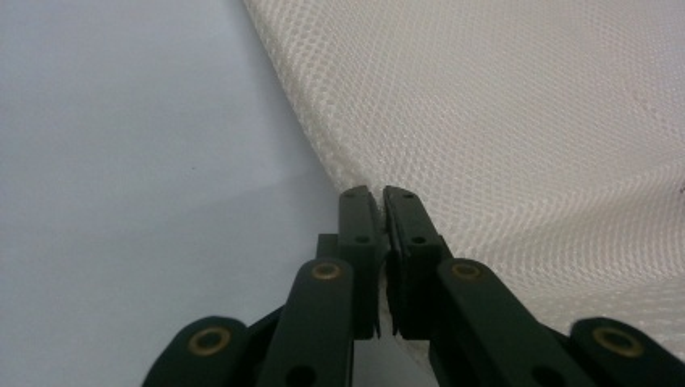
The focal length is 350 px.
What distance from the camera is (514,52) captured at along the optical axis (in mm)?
178

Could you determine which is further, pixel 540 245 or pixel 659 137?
pixel 659 137

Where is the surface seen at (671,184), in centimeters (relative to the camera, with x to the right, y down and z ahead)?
(15.4, -0.4, 16.3)

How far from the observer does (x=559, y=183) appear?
0.485 ft

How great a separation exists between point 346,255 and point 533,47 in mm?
172

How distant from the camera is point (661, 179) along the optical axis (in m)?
0.163

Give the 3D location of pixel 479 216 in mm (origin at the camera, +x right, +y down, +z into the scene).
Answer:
(48, 8, 124)

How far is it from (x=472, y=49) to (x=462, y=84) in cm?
2.5

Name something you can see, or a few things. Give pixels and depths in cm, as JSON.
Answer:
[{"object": "cloth", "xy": [500, 121], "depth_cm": 15.8}]

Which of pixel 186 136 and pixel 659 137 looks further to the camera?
pixel 659 137

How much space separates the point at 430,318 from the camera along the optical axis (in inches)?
3.02

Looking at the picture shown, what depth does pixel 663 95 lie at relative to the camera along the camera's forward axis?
18.8 cm

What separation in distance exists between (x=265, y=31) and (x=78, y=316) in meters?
0.124

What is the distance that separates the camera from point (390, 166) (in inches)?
5.04

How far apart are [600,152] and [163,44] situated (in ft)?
0.659

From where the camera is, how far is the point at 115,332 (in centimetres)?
10.5

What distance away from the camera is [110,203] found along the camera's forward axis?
0.386ft
